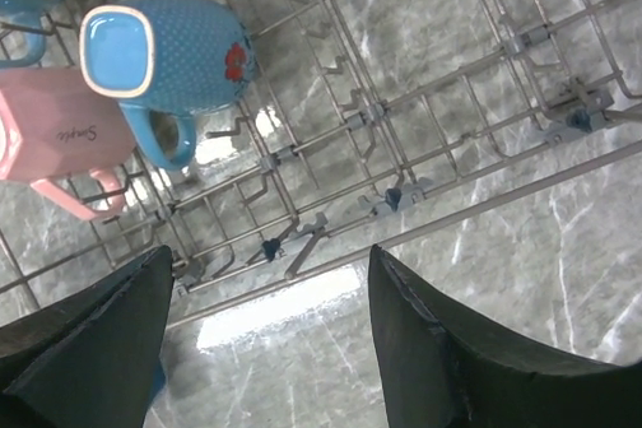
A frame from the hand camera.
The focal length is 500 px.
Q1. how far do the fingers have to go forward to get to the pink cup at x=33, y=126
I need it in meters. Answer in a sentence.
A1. The fingertips would draw level with the pink cup at x=33, y=126 after a forward move of 0.147 meters.

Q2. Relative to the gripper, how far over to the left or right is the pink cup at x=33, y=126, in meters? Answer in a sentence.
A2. To be in line with the pink cup at x=33, y=126, the fingertips should slide 0.151 meters left.

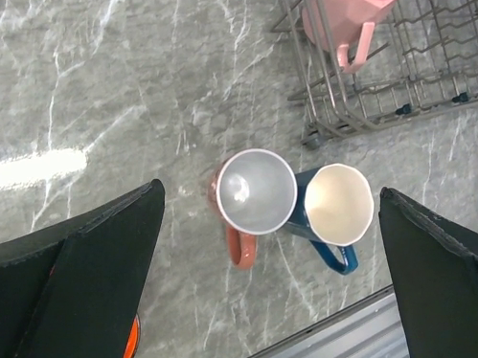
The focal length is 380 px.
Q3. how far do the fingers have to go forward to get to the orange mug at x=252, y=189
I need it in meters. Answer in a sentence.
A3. The fingertips would draw level with the orange mug at x=252, y=189 after a forward move of 0.165 meters.

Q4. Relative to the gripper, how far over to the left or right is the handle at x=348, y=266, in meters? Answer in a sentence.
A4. To be in line with the handle at x=348, y=266, the fingertips should slide 0.070 meters right.

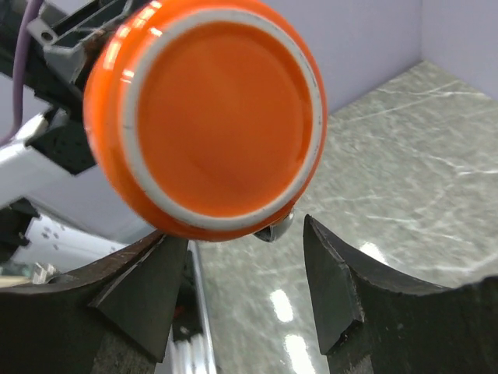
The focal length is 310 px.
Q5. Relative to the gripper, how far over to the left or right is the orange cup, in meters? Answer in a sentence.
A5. To be in line with the orange cup, the fingertips should slide 0.010 meters left.

